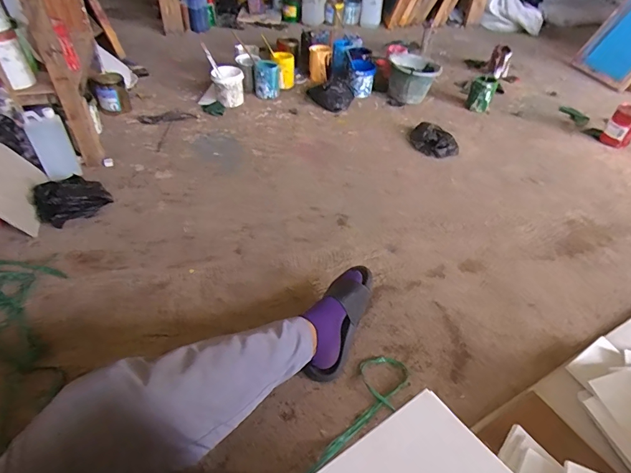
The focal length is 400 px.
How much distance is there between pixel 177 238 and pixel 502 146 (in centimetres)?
120.0

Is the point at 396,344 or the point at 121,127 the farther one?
the point at 121,127

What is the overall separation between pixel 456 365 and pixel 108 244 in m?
0.916

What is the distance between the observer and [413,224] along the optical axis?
1.198 meters

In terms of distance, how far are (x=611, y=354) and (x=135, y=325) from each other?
1.049m

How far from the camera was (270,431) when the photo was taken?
773 millimetres

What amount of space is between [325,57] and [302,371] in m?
1.404

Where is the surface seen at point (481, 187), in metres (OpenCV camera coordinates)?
(0.557, -0.163, 1.320)

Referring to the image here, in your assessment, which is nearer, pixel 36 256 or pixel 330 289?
pixel 330 289

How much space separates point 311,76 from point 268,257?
99.4 centimetres

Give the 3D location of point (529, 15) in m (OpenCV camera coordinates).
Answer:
(1.233, -1.268, 2.264)

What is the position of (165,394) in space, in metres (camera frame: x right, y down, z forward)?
(-0.211, 0.224, 0.571)

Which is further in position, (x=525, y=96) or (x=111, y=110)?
(x=525, y=96)

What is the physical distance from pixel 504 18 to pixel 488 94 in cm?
101.6

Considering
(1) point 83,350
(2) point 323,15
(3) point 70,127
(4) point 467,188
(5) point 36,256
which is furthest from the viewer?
(2) point 323,15

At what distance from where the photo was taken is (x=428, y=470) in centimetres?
30.9

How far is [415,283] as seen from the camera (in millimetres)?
1038

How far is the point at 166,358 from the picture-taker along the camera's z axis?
0.629m

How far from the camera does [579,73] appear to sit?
193.6 centimetres

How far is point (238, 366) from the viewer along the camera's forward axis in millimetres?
677

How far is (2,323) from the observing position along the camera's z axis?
897mm

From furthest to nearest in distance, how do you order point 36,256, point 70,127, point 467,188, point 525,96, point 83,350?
point 525,96 > point 467,188 > point 70,127 > point 36,256 > point 83,350

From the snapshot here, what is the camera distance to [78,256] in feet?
3.395
